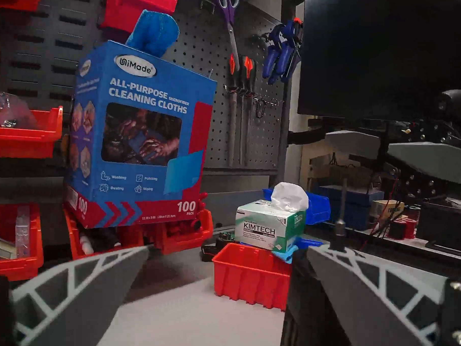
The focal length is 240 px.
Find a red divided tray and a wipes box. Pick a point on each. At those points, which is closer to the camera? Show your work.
Red divided tray: pixel (248, 274), depth ≈ 42.1 cm
Wipes box: pixel (141, 118), depth ≈ 31.9 cm
Depths: 31.9 < 42.1
Closer: wipes box
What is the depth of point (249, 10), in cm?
68.0
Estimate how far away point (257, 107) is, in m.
0.742
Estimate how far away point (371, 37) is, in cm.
53.3
